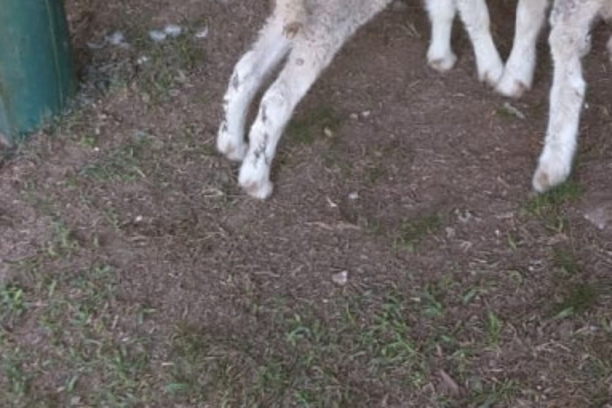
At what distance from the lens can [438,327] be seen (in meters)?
3.16

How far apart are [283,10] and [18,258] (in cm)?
129

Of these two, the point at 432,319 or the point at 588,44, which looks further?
the point at 588,44

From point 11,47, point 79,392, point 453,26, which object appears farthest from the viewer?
point 453,26

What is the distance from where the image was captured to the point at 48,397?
3002 millimetres

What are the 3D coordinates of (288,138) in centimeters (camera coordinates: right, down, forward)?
(-7, -27, 391)

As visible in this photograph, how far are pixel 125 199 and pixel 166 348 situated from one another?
765 mm

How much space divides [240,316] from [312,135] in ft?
3.25

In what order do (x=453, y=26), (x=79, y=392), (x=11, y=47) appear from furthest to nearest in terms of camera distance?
1. (x=453, y=26)
2. (x=11, y=47)
3. (x=79, y=392)

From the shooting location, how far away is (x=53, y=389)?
9.94ft

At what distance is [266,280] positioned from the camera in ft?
11.0

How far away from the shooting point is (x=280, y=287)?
3.32m

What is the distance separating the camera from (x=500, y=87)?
4.07 meters

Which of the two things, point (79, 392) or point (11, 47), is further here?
point (11, 47)

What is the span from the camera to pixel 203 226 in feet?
11.6

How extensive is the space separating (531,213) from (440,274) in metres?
0.46

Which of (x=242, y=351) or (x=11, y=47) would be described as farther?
(x=11, y=47)

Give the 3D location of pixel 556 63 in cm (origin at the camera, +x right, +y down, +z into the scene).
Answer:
(93, -52, 354)

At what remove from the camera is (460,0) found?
3.89m

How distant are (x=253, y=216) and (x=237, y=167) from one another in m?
0.28

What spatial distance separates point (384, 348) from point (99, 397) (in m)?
0.90

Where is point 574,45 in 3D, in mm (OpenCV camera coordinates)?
(990, -583, 3514)

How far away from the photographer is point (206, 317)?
3221mm
